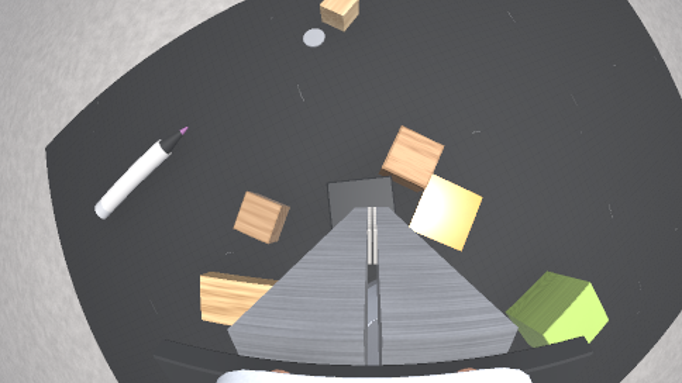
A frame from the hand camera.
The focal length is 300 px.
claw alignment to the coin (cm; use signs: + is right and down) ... -5.2, -9.4
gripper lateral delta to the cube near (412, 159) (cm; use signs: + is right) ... +2.8
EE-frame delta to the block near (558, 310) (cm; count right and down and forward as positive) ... +13.6, +9.2, +2.1
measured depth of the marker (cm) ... 20.7
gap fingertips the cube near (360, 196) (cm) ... 6.8
